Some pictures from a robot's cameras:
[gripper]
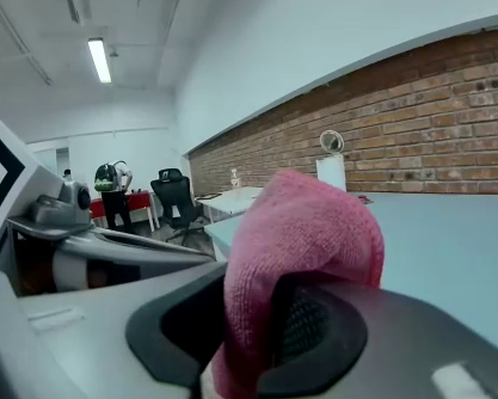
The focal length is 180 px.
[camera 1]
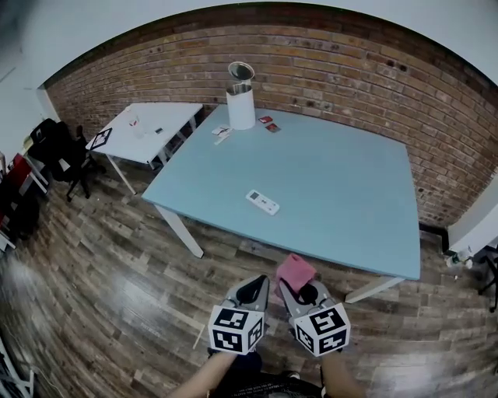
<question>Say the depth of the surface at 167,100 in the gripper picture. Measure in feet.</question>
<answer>11.8</answer>
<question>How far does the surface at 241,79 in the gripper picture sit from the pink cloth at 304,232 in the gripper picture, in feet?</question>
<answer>5.6</answer>
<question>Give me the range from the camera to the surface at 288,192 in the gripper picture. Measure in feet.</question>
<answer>0.3</answer>
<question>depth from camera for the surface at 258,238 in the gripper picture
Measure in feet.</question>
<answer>0.3</answer>
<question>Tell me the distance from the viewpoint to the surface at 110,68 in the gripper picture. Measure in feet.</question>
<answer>7.7</answer>
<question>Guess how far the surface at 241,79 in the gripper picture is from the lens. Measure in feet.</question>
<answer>4.5</answer>
